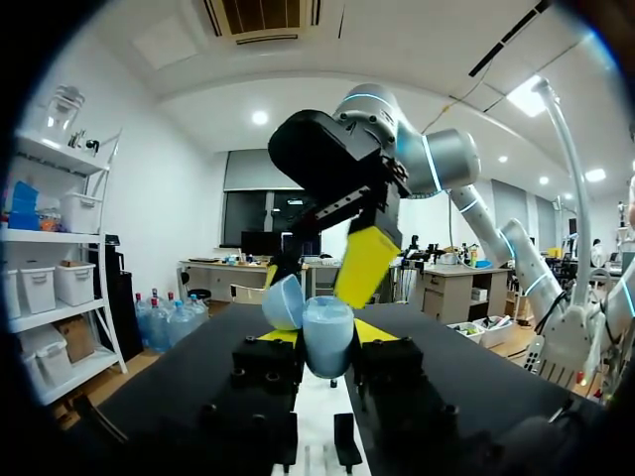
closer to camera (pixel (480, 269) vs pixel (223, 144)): Pixel (480, 269).
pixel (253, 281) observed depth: 9.1ft.
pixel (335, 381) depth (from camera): 0.9ft.
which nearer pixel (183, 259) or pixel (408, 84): Pixel (408, 84).
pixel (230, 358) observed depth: 1.1ft.
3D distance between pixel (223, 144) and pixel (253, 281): 6.8ft.
